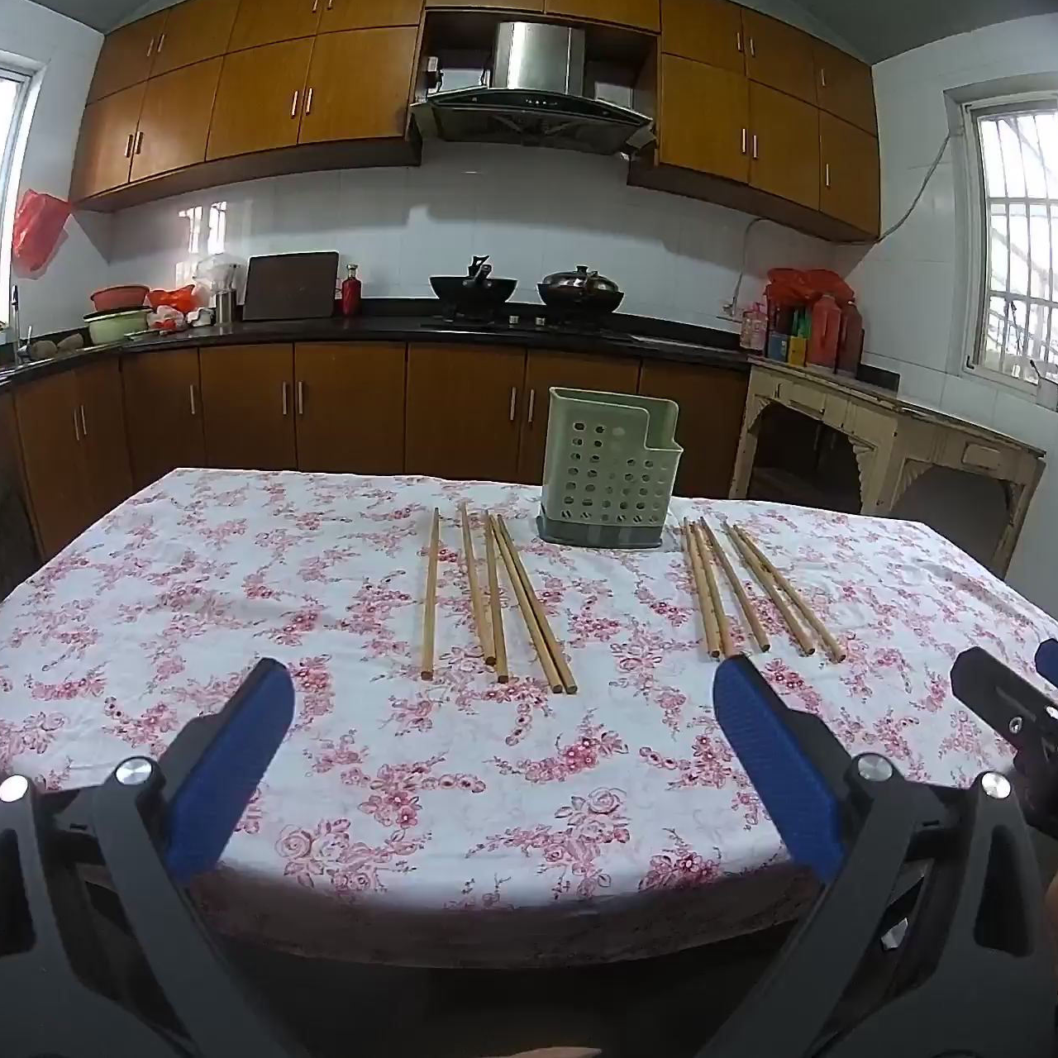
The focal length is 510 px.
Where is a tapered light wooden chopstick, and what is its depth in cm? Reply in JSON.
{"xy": [812, 619], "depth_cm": 39.4}
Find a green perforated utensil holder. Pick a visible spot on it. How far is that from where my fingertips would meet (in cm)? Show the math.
Where the fingertips would meet: at (504, 655), depth ≈ 13.1 cm
Green perforated utensil holder: at (611, 451), depth ≈ 46.7 cm
Ahead = object depth − fingertip depth = 46.7 − 13.1 = 33.6 cm
Right of the fingertips ≈ 9.9 cm
Down from the fingertips ≈ -10.2 cm
Distance = √(ahead² + right² + down²) = √(33.6² + 9.9² + (-10.2)²) = 36.5 cm
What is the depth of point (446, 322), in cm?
170.0
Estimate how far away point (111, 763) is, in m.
0.195
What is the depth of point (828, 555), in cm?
53.7
